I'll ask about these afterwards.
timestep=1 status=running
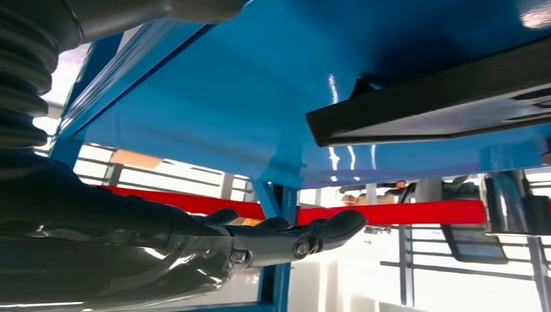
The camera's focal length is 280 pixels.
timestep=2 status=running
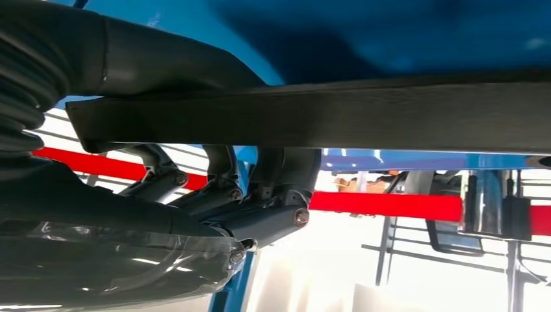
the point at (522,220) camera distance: 43.7 cm.
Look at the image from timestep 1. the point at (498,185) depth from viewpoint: 49.9 cm.
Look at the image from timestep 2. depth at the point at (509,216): 44.3 cm.
